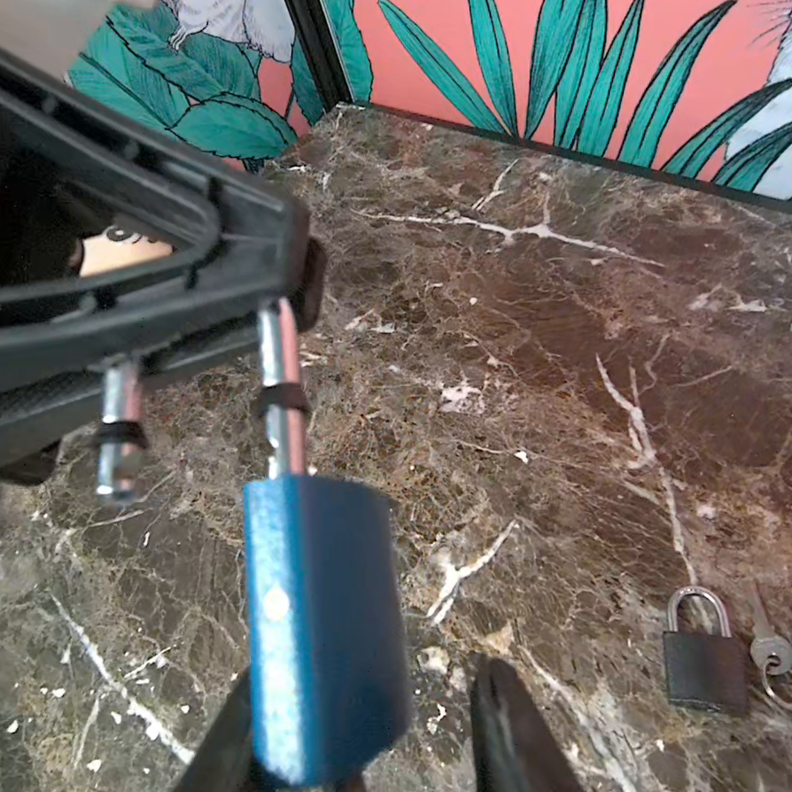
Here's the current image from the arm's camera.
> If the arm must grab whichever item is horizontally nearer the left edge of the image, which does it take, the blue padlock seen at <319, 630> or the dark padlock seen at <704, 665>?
the blue padlock
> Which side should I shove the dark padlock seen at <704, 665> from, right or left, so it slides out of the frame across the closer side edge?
left
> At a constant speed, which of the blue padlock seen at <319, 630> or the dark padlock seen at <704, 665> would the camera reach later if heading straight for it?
the dark padlock
